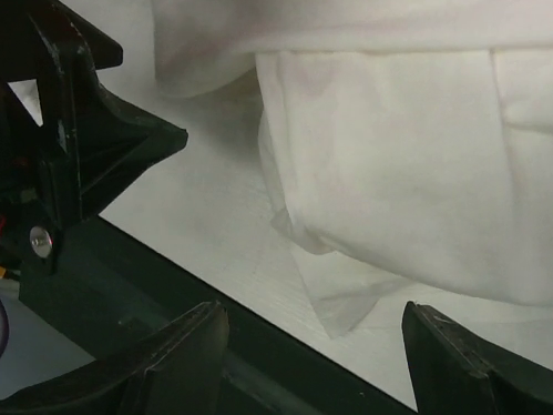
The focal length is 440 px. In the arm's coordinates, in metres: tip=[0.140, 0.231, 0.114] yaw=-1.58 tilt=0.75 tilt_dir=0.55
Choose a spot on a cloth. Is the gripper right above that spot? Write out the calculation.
Cloth: at (466, 142)
Spot straight below the gripper: (359, 268)
Offset right in the picture: about 0.040 m
Offset up in the picture: about 0.055 m
Picture right, in the arm's axes = (cos(yaw), sin(yaw)) = (cos(-1.58), sin(-1.58)) = (-0.009, -1.000)
Picture up, in the arm's axes = (-sin(yaw), cos(yaw)) = (1.000, -0.009)
Move = offset right * picture right + offset up * picture up = 0.040 * (-0.009, -1.000) + 0.055 * (1.000, -0.009) = (0.055, -0.040) m
Target = tip + move = (0.140, 0.231) + (0.055, -0.040) = (0.195, 0.191) m
Distance to move = sqrt(0.055^2 + (-0.040)^2) = 0.068 m
Lined up (within 0.02 m)? 0.068 >= 0.02, so no
